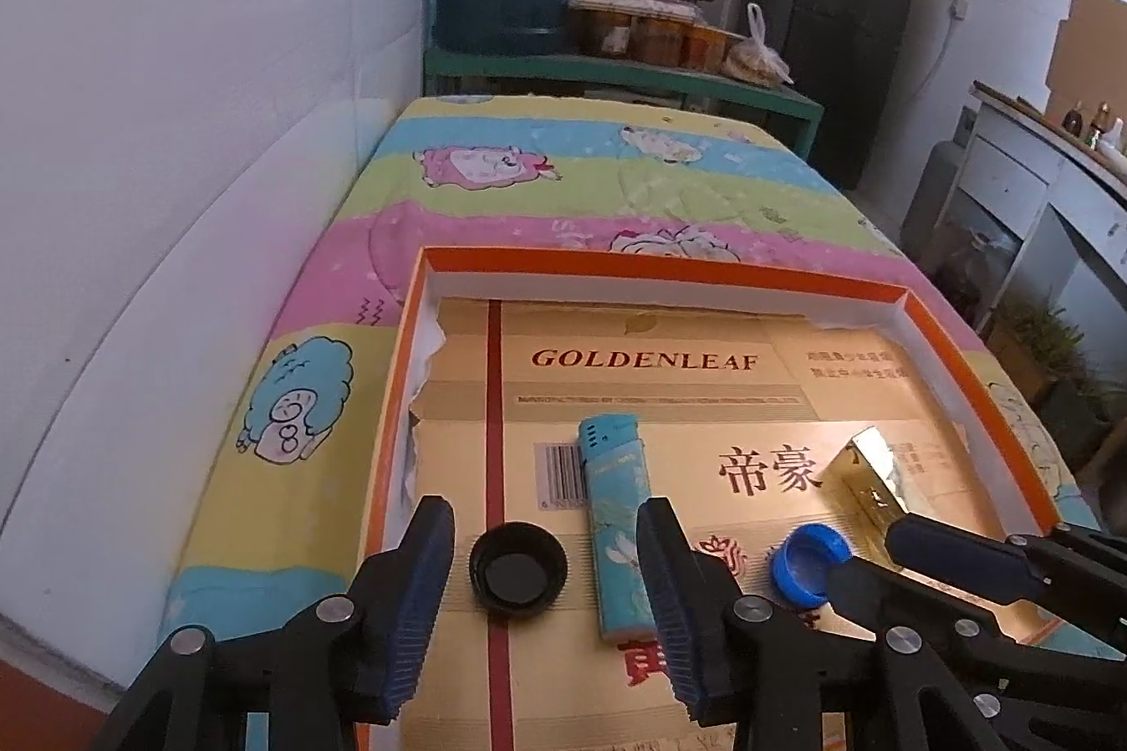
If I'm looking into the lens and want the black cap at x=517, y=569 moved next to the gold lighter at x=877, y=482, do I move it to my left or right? left
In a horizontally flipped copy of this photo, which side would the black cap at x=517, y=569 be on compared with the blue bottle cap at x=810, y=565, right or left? right
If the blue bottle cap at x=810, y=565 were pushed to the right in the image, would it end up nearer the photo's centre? no
